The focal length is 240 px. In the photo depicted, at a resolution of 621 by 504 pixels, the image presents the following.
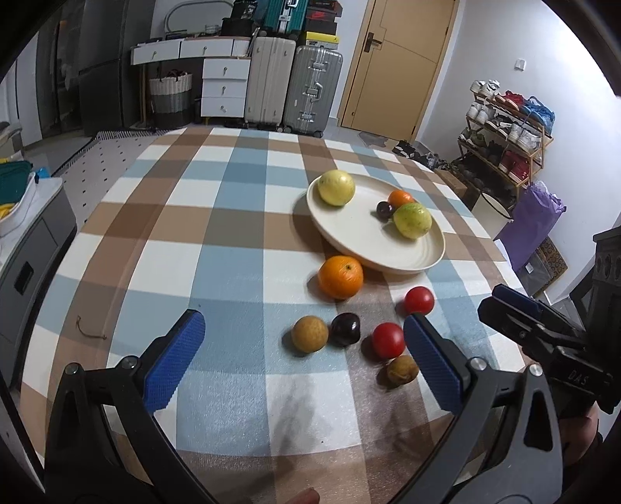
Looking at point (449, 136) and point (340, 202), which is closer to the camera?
point (340, 202)

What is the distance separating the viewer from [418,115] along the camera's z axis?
6.182 feet

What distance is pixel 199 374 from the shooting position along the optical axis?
0.437 feet

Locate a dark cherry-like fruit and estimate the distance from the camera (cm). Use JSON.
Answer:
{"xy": [345, 329], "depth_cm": 16.5}

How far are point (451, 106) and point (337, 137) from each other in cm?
112.2

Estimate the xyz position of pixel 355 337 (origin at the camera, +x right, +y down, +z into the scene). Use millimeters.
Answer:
(38, 70, 164)

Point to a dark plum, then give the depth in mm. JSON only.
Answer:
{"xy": [384, 210], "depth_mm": 296}

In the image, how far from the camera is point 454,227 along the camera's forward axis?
1.167 feet

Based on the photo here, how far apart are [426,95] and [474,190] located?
120.3 cm

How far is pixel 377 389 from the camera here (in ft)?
0.490

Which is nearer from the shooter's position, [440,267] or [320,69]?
[440,267]

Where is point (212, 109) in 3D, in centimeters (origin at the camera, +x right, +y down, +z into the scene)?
(-65.0, -94.5, 141.5)

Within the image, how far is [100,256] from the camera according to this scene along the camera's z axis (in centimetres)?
17.3

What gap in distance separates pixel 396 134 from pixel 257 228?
2.291 m

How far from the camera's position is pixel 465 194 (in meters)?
1.263

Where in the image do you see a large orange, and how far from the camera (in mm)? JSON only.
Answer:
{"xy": [340, 276], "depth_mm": 188}

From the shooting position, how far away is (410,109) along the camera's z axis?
1.842 m

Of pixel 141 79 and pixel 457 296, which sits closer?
pixel 457 296

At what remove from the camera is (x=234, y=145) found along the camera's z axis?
0.387 metres

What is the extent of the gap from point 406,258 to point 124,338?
293 millimetres
